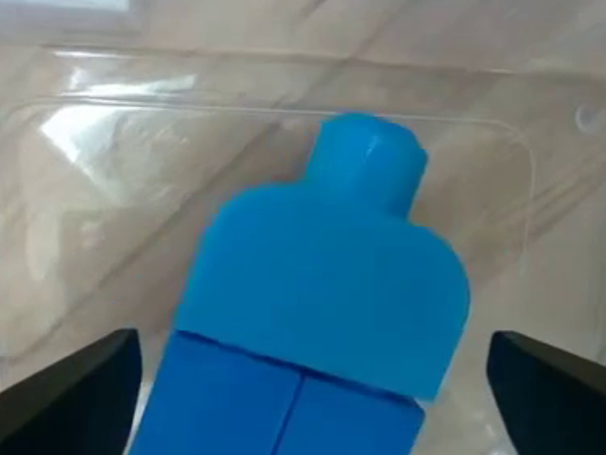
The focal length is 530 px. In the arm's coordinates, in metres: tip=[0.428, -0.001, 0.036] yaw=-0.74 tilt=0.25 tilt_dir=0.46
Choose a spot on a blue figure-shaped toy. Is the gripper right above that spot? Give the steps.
Blue figure-shaped toy: pixel (321, 308)
Spot straight below the gripper: (314, 343)
Error right in the picture ≈ 0.002 m
Error up in the picture ≈ 0.008 m
Picture right, in the arm's axes = (cos(yaw), sin(yaw)) = (cos(-0.74), sin(-0.74)) = (0.738, -0.674)
Picture up, in the arm's axes = (-sin(yaw), cos(yaw)) = (0.674, 0.738)
Move = error right * picture right + error up * picture up = 0.002 * (0.738, -0.674) + 0.008 * (0.674, 0.738) = (0.007, 0.005) m
New position = tip + move = (0.428, -0.001) + (0.007, 0.005) = (0.435, 0.004) m
Distance to move = sqrt(0.007^2 + 0.005^2) = 0.009 m
Lined up (within 0.02 m)? 0.009 < 0.02, so yes
